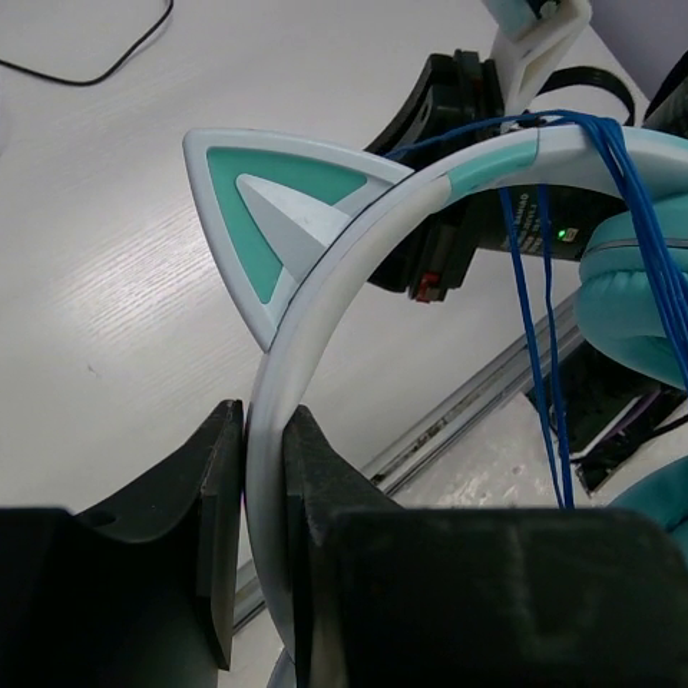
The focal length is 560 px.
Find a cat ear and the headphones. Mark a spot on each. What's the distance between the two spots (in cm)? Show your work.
Cat ear: pixel (277, 197), depth ≈ 13.0 cm
Headphones: pixel (303, 215), depth ≈ 12.9 cm
Gap in the image plane ≈ 0.7 cm
Depth gap = 13.0 - 12.9 = 0.1 cm
Straight-line distance = √(gap in the image plane² + depth gap²) = √(0.7² + 0.1²) = 0.7 cm
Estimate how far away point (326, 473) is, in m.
0.095
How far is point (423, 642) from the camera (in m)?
0.029
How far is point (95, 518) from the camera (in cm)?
7.5
